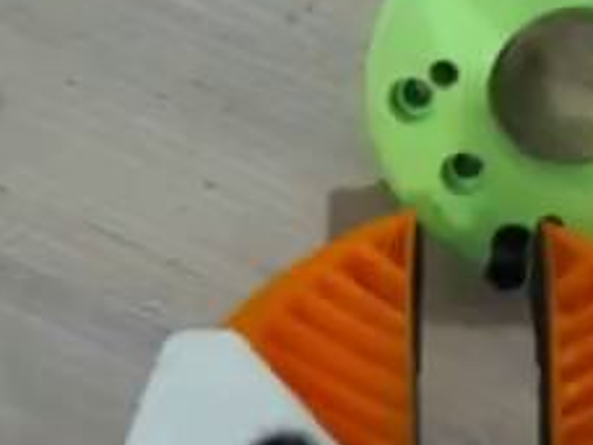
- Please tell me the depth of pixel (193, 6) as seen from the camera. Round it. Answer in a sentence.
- The estimated depth of pixel (193, 6) from the camera is 9 inches.
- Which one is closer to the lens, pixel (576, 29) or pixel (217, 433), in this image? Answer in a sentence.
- Of pixel (217, 433) and pixel (576, 29), the one nearer the lens is pixel (217, 433).
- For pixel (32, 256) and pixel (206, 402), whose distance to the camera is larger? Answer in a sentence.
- Depth comparison of pixel (32, 256) and pixel (206, 402): the farther is pixel (32, 256).
